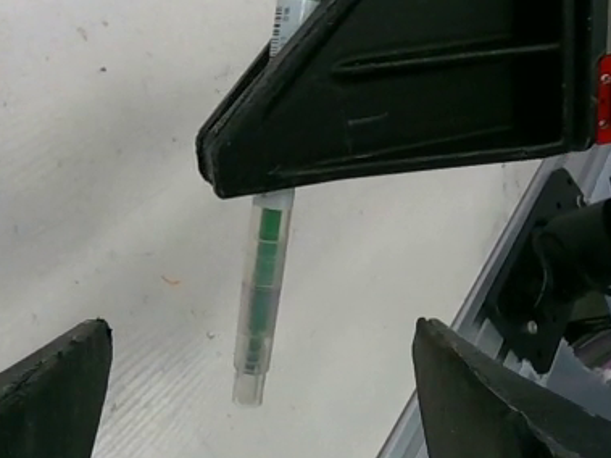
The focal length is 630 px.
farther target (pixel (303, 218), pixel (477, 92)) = pixel (303, 218)
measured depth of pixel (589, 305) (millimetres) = 517
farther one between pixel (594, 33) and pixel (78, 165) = pixel (78, 165)
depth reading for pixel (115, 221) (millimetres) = 289
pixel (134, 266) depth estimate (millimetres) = 288
